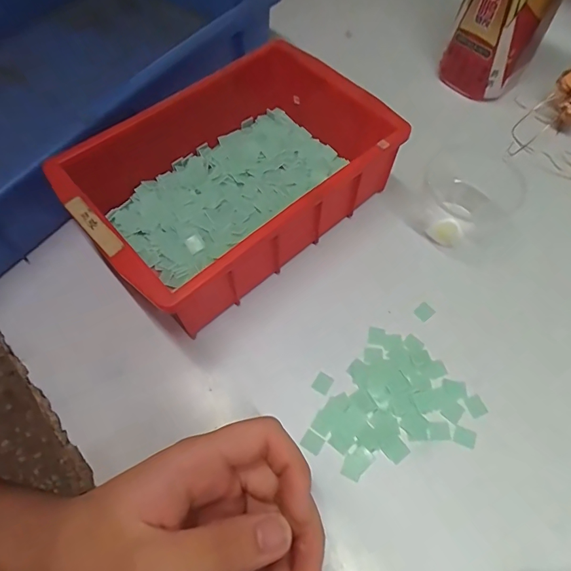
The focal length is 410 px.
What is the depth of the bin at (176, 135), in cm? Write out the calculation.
Edges: (109, 266), (350, 80)
Real size ≈ 20.3 cm
Size in the image = √((350 - 109)² + (266 - 80)²) = 304 px
Depth = focal length · real size / size in the image = 410 · 20.3 / 304 = 27.4 cm
